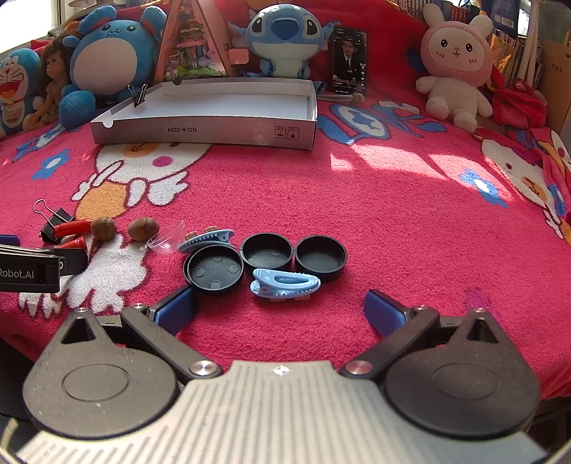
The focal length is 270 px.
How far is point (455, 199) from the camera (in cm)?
23.6
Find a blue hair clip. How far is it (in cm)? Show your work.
Pixel: (284, 284)
Endpoints: (251, 282), (316, 290)
Span in pixels = sqrt((316 - 251)^2 + (290 - 282)^2) = 65 px
Real span ≈ 3.8 cm
Depth = focal length * real span / span in pixels = 270 * 3.8 / 65 = 15.8 cm
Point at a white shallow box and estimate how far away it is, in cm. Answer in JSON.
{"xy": [200, 130], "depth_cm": 27.7}
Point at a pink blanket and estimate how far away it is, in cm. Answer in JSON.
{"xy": [392, 232], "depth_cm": 19.5}
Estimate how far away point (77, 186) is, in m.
0.226
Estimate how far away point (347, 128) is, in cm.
34.3
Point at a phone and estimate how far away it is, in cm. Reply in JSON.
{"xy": [349, 60], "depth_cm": 47.1}
